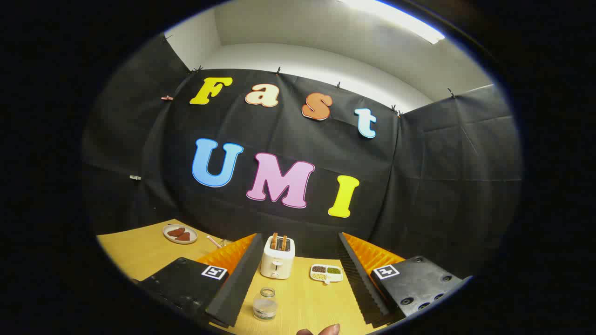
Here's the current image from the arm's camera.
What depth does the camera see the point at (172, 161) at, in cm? 73.9 centimeters
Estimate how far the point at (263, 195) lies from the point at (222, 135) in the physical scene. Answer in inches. 18.8 inches
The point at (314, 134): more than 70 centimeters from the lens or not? Yes
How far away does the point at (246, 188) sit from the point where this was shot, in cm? 78.8 centimeters
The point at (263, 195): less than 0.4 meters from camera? No
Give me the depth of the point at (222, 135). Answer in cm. 80.1 centimeters
